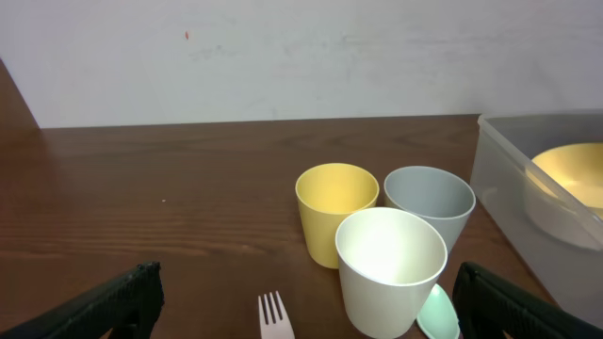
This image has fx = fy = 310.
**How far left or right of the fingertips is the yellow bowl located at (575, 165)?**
Right by 31.1 centimeters.

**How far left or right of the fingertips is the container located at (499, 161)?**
Right by 20.4 centimeters.

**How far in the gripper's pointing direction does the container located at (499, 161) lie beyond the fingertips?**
21.6 centimeters.

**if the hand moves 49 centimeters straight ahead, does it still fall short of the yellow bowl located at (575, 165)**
No.

